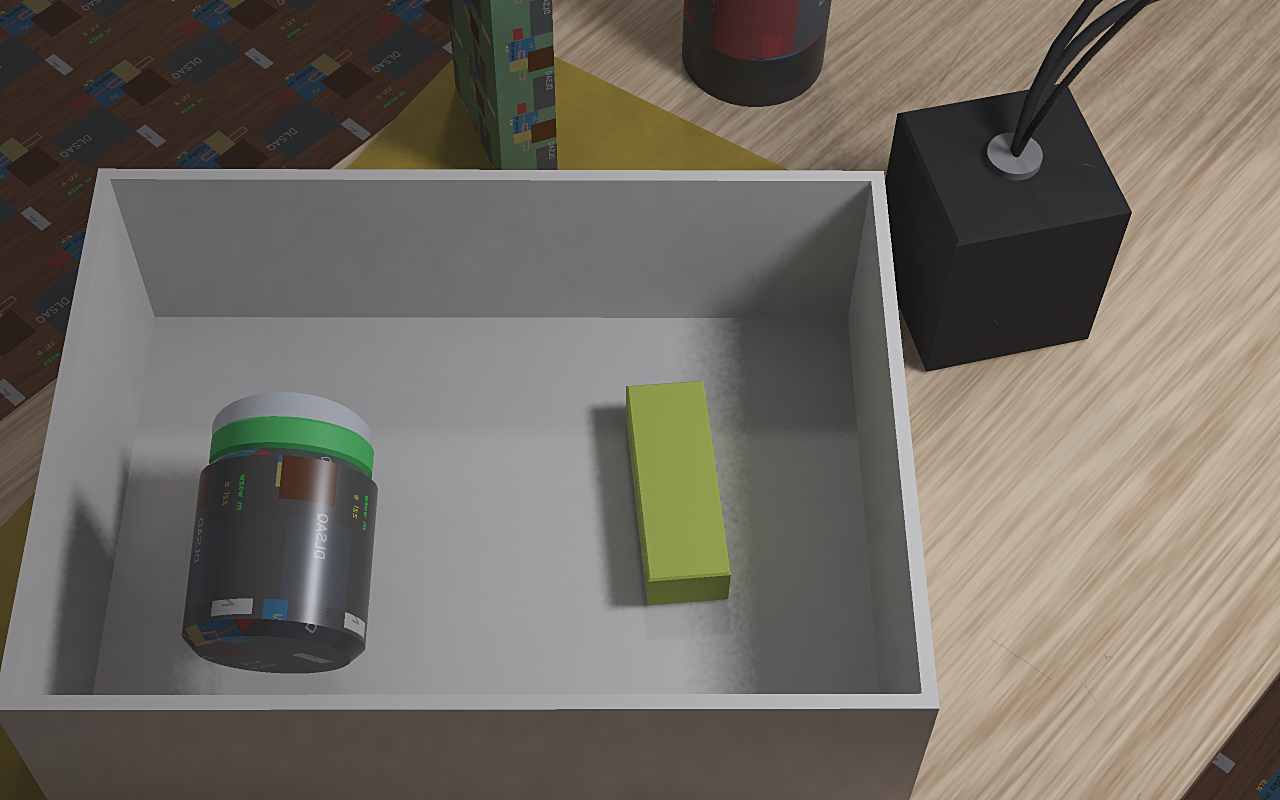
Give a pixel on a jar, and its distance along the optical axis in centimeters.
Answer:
(282,547), 83.3 centimeters

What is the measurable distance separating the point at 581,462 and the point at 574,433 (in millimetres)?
19

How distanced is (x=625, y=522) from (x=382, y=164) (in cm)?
28.5

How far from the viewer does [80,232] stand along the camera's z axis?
88.88 inches

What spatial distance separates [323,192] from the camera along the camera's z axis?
3.255ft

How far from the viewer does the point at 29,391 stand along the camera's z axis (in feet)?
6.992

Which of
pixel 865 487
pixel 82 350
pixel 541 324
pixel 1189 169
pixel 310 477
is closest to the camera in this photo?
pixel 310 477

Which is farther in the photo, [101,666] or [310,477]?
[101,666]

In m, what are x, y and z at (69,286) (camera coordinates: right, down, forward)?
(-0.651, -0.129, 2.213)

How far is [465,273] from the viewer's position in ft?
3.441

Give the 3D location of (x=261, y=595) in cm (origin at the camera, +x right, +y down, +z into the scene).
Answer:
(-16.1, 8.3, 82.5)

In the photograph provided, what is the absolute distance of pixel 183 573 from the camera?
3.242ft

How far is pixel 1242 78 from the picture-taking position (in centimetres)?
119.8

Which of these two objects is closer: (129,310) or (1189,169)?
(129,310)

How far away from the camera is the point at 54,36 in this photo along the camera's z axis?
2433mm

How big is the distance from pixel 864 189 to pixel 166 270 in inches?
14.77

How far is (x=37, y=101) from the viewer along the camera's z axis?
2371 millimetres

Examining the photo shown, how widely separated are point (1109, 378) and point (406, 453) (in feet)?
1.270
